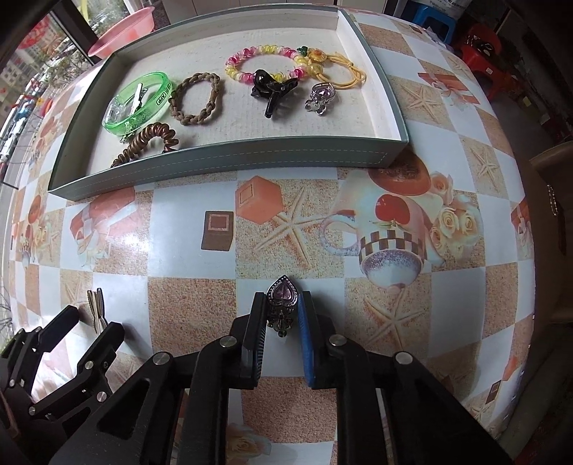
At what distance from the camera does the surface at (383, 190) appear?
0.135 meters
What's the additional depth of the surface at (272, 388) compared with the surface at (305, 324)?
0.032 meters
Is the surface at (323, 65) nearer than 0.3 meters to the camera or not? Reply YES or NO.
YES
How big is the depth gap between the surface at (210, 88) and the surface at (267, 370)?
0.023 meters
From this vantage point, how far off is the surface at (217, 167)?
0.130 meters
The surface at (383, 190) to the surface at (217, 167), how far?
0.110 meters
